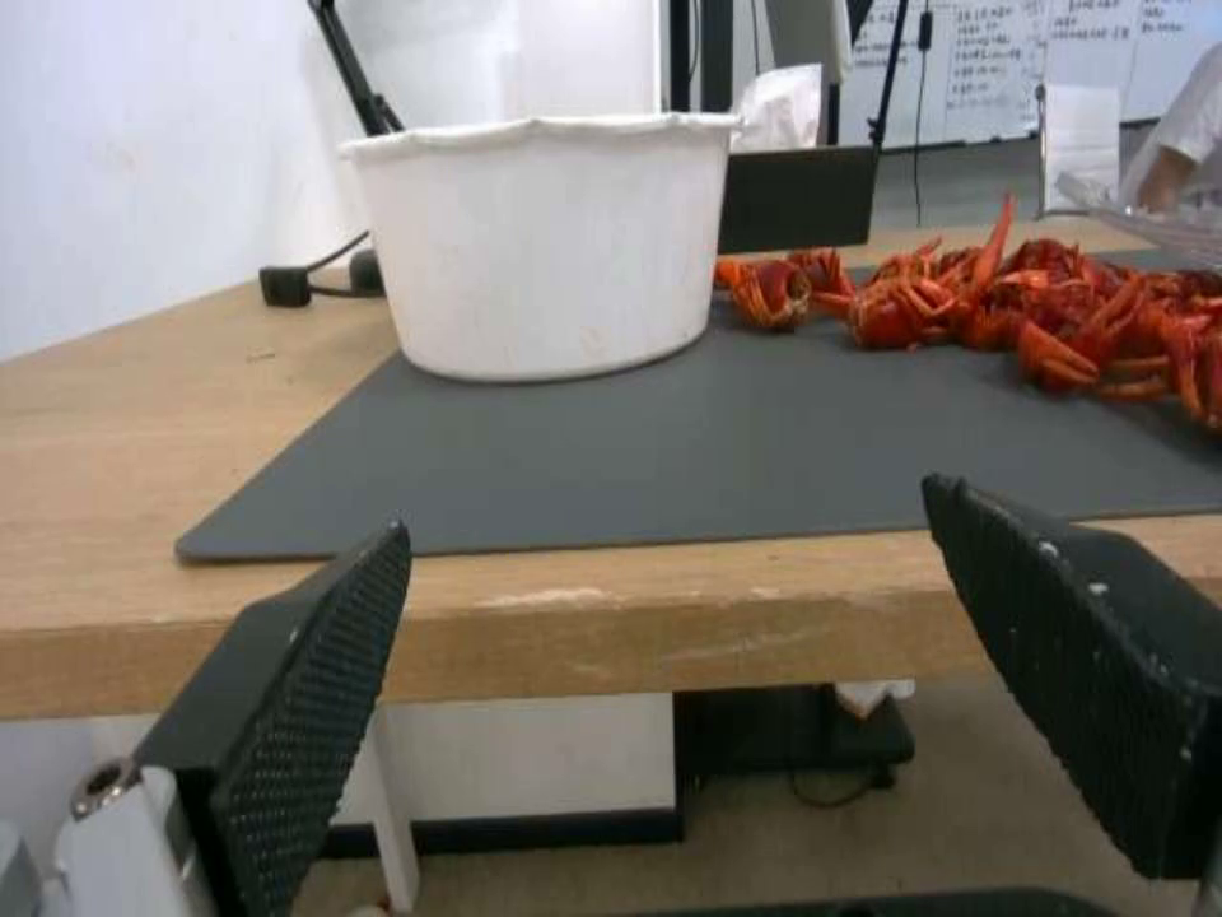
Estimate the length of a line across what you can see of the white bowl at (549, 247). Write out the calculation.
True span ~ 17.7 cm
Edges: (381, 264), (719, 231)
Span in pixels = sqrt((719 - 381)**2 + (264 - 231)**2) = 340 px
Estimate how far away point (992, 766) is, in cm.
115.1
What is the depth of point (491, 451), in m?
0.237
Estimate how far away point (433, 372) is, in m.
0.326
